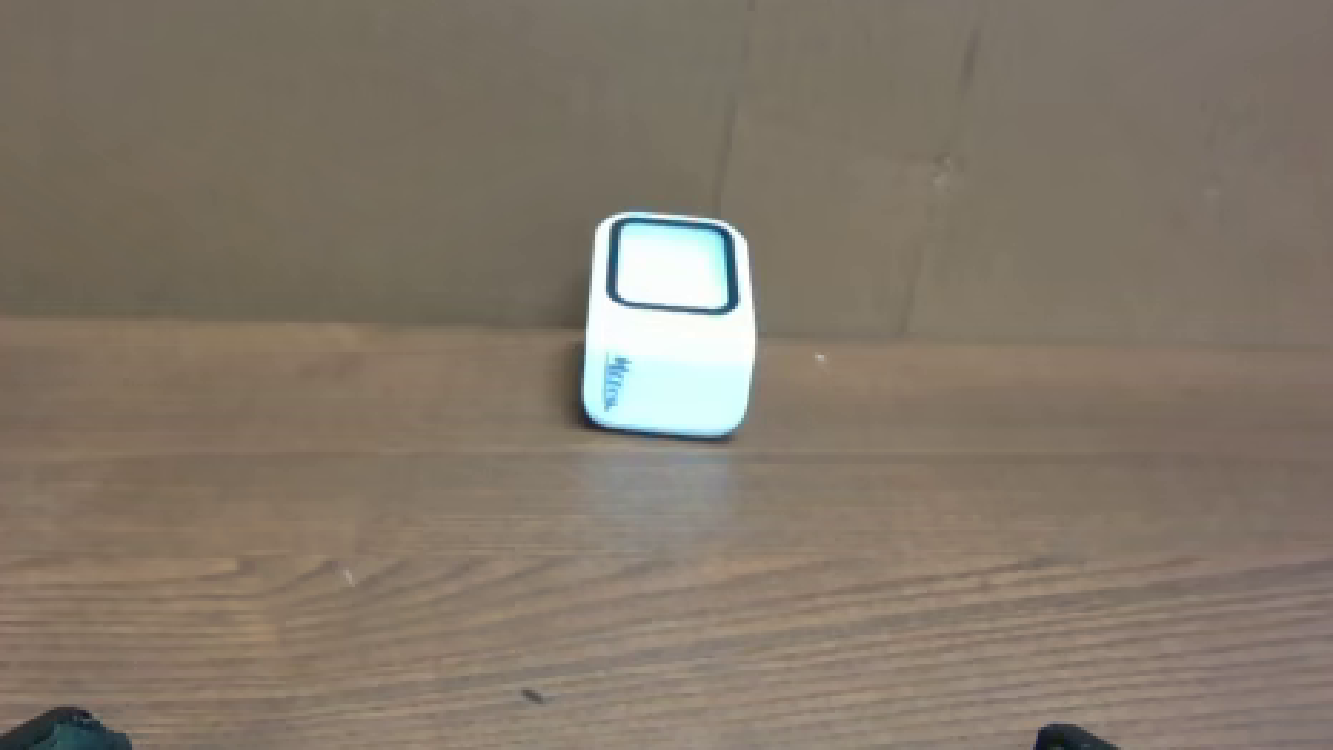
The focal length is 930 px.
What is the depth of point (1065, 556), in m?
0.438
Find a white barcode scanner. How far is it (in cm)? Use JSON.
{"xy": [670, 322], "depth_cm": 49.4}
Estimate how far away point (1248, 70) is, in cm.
58.9
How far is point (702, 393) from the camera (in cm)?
49.7
